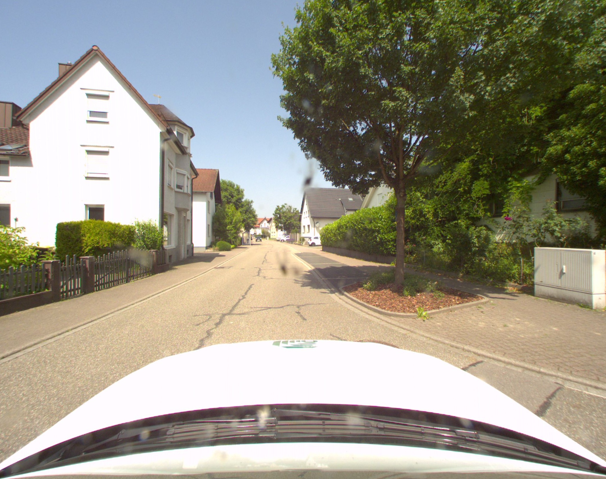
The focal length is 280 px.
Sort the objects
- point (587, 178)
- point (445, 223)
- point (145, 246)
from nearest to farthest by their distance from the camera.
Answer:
point (587, 178) → point (145, 246) → point (445, 223)

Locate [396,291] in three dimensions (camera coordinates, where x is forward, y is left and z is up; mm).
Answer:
(6920, -2276, -1255)

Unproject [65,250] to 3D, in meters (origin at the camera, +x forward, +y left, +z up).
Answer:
(10.26, 9.16, -0.42)

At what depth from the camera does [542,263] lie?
22.1 feet

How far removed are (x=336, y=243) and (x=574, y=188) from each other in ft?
53.7

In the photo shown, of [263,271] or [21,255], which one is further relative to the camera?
[263,271]

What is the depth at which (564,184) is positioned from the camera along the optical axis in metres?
8.12

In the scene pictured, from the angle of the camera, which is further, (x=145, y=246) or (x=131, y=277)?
(x=145, y=246)

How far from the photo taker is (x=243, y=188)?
5208cm

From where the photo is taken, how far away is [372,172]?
25.5ft

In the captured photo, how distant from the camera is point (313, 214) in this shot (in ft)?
142

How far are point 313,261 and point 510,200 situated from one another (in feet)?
32.1

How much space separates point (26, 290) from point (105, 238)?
5245 millimetres

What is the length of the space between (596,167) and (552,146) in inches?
56.3

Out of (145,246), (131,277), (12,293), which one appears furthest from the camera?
(145,246)

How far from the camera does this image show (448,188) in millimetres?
12043

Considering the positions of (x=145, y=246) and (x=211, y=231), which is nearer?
(x=145, y=246)

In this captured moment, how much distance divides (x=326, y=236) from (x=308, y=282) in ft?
56.7

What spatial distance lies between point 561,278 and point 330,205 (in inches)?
1576

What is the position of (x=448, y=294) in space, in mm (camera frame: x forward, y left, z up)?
(6595, -3336, -1259)

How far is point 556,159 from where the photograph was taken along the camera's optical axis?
8398 mm

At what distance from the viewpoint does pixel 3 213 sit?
1408 centimetres

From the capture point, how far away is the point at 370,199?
29559mm
